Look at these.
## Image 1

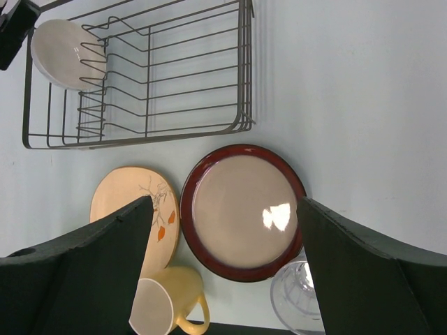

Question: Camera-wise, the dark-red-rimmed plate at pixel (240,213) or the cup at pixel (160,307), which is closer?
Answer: The cup.

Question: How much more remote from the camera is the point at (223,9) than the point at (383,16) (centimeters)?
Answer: 9.4 centimetres.

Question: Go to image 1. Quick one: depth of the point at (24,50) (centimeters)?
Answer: 66.8 centimetres.

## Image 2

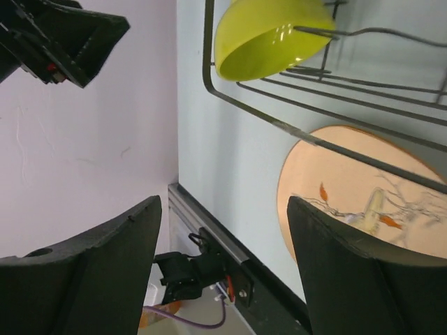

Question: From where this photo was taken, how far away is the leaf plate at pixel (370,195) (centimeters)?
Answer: 26.6 centimetres.

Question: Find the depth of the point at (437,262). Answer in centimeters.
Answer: 6.0 centimetres.

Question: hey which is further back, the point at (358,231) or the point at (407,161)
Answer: The point at (407,161).

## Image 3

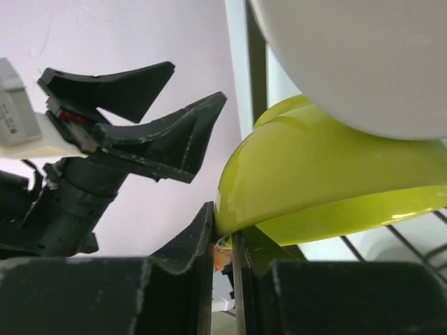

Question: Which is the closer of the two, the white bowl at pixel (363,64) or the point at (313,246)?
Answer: The white bowl at pixel (363,64).

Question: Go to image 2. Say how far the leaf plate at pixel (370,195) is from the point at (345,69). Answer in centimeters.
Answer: 12.9 centimetres.

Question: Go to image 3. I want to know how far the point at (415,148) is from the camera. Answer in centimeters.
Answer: 8.9 centimetres.

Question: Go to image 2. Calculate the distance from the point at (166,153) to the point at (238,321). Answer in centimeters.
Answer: 45.0 centimetres.

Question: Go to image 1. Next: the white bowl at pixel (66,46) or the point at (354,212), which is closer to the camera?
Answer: The point at (354,212).

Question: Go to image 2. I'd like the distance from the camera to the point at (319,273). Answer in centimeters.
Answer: 10.0 centimetres.

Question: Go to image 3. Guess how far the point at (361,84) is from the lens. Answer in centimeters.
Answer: 8.2 centimetres.

